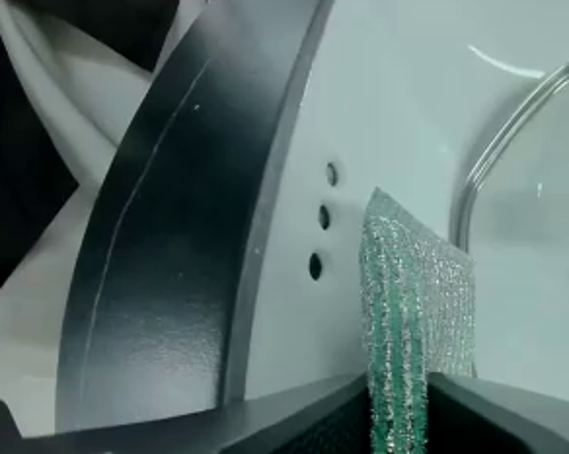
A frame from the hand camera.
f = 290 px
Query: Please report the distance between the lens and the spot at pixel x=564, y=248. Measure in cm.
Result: It's 14.4 cm away.
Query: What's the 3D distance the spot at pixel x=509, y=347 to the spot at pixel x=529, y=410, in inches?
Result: Approximately 5.1 in.
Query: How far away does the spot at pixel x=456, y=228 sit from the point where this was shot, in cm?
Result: Estimated at 17.0 cm.
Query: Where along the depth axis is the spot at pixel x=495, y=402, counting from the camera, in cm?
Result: Around 5.8 cm.
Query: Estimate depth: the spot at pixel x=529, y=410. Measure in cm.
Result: That's 5.0 cm.
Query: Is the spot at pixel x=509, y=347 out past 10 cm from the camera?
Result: Yes
